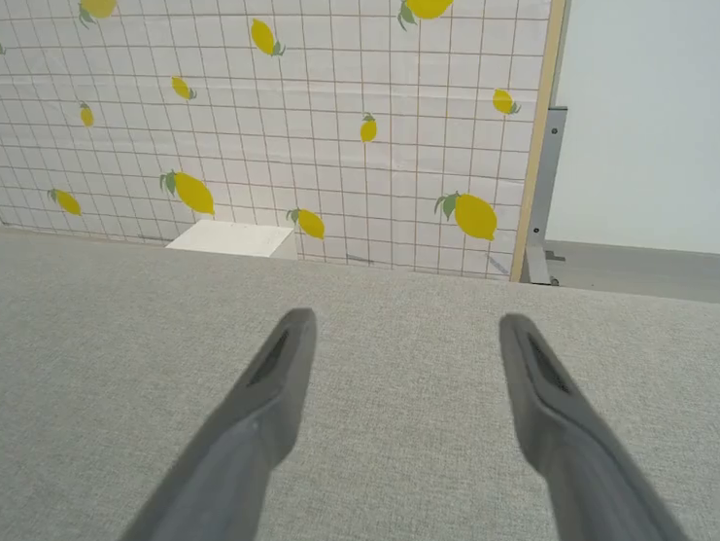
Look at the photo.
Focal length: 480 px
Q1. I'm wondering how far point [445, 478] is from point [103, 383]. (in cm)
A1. Around 22.2 cm.

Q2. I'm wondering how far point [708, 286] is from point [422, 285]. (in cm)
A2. Around 93.4 cm.

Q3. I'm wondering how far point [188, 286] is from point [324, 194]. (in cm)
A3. Around 56.8 cm.

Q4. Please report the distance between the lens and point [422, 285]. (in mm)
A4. Depth: 412 mm.

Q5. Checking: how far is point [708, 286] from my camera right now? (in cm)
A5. Roughly 100.8 cm from the viewpoint.

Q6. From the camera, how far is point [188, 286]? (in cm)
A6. Looks like 42.1 cm.

